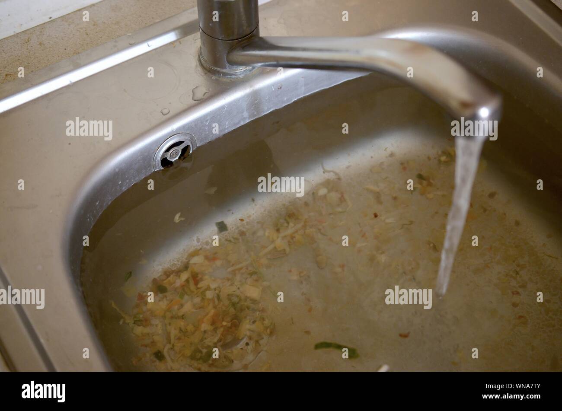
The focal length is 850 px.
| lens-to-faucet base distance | 718mm |
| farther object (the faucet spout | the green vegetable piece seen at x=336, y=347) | The green vegetable piece |
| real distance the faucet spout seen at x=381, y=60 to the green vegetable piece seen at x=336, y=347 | 263mm |
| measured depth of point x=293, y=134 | 792mm |
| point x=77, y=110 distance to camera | 721mm |
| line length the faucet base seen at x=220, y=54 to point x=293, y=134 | 115mm |
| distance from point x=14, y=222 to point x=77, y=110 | 114mm |
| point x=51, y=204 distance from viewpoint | 675mm |
